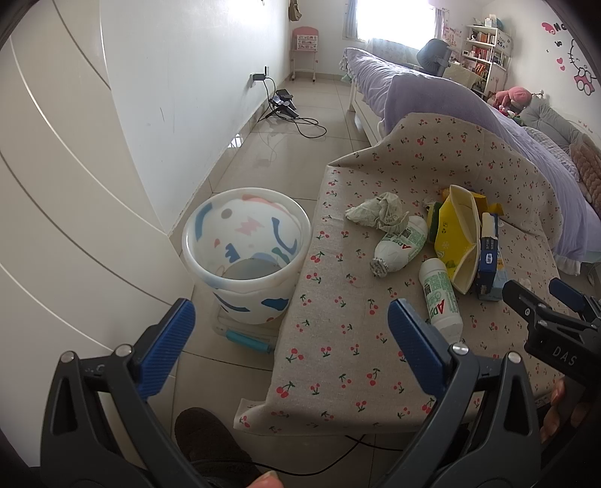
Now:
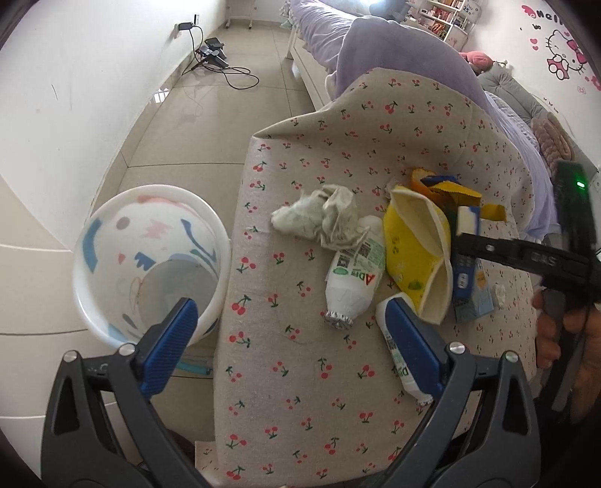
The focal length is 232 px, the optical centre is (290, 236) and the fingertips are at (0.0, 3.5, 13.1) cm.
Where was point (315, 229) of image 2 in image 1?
[375, 219]
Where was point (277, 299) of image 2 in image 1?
[342, 257]
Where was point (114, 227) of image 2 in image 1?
[219, 215]
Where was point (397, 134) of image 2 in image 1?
[428, 161]
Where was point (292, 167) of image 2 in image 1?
[355, 185]
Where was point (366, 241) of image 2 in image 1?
[407, 228]
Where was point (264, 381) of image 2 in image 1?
[327, 308]
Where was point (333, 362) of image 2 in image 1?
[379, 304]
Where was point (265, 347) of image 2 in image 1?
[331, 285]
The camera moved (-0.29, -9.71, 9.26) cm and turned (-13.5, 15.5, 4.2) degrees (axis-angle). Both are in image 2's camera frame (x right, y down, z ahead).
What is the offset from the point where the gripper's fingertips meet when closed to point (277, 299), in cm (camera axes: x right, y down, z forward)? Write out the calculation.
In image 1: (342, 257)
Lens distortion: small
Without the rotation = (342, 257) rotated by (13.5, -15.5, -4.2) degrees = (278, 200)
Shift in y = 200 - 299 = -99 px
Pixels from centre = 200 - 236 = -36 px
Depth = (focal length · move down - pixels from centre · move ahead) / shift = (232 · (-9.71) - (-36) · 9.26) / (-99) = (-2252.72 - (-333.36)) / (-99) = -1919.36 / (-99) = 19.4 cm
Right of the camera ≈ -1.2 cm
Down from the camera ≈ 5.5 cm
From the fingertips = (right, down, depth) - fingertips = (-1.2, 5.5, 19.4) - (0.0, 3.5, 13.1) = (-1.2, 2.0, 6.3) cm
Is that point where the fingertips would close? no
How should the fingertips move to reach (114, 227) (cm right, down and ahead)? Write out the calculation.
In image 1: (219, 215)
Lens distortion: large, but it has little effect on this depth
Without the rotation = (219, 215) rotated by (13.5, -15.5, -4.2) degrees = (132, 159)
Shift in y = 159 - 227 = -68 px
Pixels from centre = 159 - 236 = -77 px
Depth = (focal length · move down - pixels from centre · move ahead) / shift = (232 · (-9.71) - (-77) · 9.26) / (-68) = (-2252.72 - (-713.02)) / (-68) = -1539.7 / (-68) = 22.6 cm
Right of the camera ≈ -21.9 cm
Down from the camera ≈ -1.1 cm
From the fingertips = (right, down, depth) - fingertips = (-21.9, -1.1, 22.6) - (0.0, 3.5, 13.1) = (-21.9, -4.6, 9.5) cm
Is that point where the fingertips would close? no
